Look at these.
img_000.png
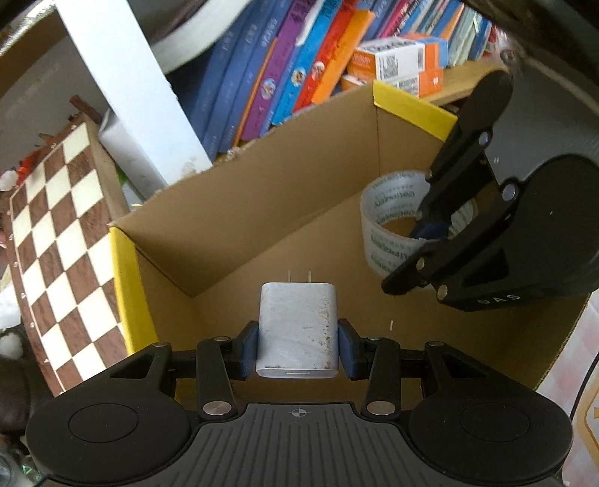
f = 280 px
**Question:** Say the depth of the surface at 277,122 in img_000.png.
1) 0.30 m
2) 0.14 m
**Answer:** 1

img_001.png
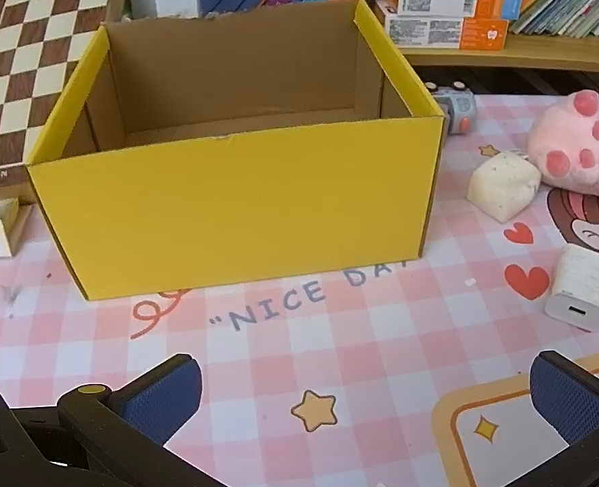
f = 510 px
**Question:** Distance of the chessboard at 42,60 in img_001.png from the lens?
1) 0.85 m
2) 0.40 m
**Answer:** 2

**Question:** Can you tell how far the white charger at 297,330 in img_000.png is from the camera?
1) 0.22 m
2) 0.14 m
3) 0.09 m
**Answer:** 2

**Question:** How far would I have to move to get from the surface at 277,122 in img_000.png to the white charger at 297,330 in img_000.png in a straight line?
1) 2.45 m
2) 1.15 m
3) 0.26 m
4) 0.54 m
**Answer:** 3

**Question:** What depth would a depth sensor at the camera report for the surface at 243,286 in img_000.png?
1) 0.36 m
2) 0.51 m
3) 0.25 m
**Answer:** 3

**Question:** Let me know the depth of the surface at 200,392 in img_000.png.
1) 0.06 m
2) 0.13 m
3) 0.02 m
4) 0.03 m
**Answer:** 1

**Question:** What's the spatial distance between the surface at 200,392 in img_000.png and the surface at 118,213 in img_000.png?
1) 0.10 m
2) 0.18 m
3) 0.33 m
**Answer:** 2

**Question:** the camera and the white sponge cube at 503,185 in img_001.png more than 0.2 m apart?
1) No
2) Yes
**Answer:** 2

